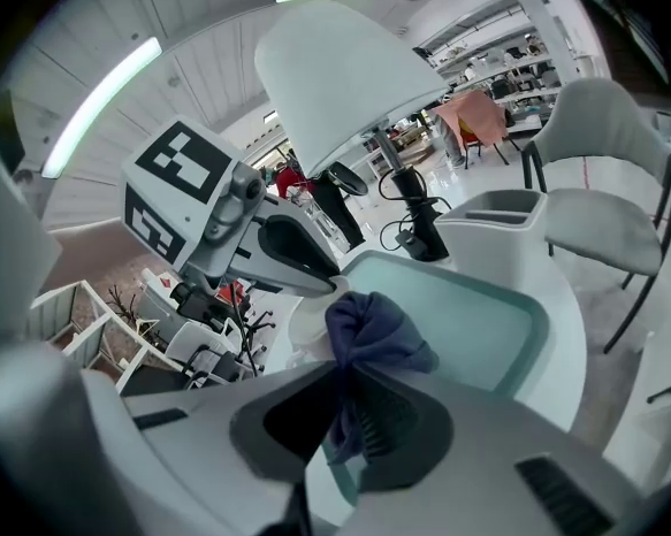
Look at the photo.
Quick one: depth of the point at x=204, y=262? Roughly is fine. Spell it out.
one hundred eight millimetres
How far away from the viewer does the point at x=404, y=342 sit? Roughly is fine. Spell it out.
one hundred five millimetres
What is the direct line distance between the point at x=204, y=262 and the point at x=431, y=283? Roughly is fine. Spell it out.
two hundred forty-eight millimetres
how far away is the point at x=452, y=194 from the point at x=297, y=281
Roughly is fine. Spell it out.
two thousand fifty-two millimetres
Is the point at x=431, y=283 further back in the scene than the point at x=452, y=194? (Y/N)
N
